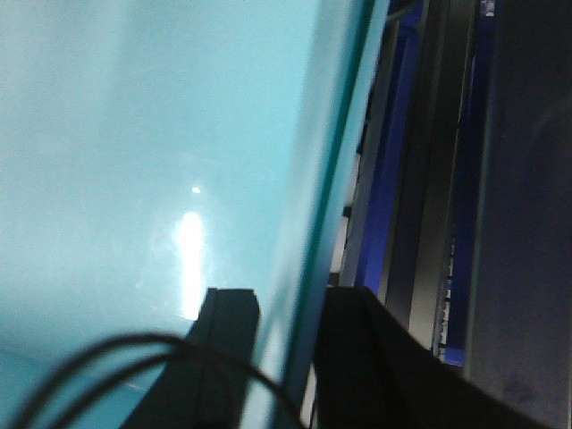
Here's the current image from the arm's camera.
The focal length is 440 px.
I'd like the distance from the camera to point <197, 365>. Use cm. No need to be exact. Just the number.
8
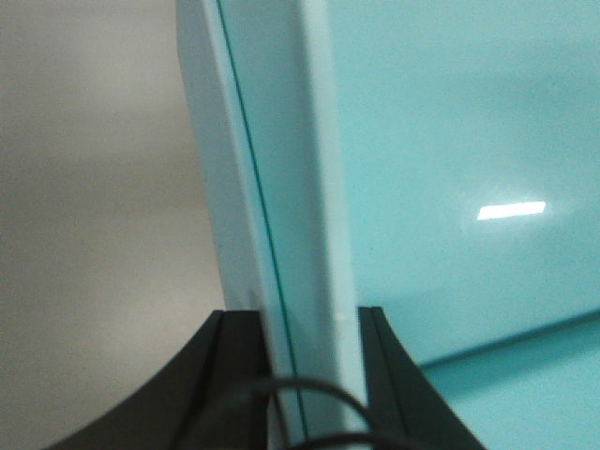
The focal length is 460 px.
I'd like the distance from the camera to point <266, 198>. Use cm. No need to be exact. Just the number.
9
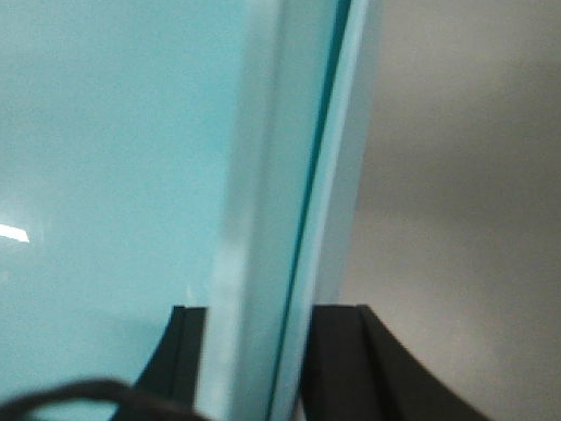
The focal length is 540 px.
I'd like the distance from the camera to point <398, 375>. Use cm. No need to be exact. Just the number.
9
